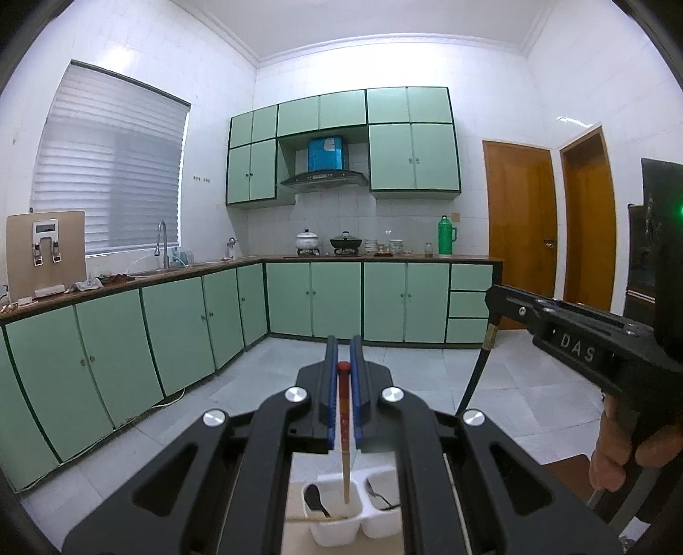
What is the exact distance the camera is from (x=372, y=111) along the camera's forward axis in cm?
200.4

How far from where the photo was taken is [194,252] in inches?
83.35

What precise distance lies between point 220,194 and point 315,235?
1105 millimetres

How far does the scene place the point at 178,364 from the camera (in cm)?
132.6

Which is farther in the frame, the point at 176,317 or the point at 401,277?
the point at 401,277

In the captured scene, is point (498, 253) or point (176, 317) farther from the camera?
point (498, 253)

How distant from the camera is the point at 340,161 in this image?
2315mm

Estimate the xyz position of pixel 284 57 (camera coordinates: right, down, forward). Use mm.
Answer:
(-767, -2930, 2465)

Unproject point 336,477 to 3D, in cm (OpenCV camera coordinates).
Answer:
(-0.9, 26.1, 27.6)

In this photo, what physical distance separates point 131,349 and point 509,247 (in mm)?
3176

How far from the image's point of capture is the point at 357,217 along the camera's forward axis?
2631mm

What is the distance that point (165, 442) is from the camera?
2.911ft

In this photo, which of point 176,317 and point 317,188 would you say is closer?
point 176,317

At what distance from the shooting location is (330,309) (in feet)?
7.55

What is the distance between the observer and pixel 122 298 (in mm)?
977

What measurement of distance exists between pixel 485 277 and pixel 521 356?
767 millimetres

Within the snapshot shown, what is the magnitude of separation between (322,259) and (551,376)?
211.2cm
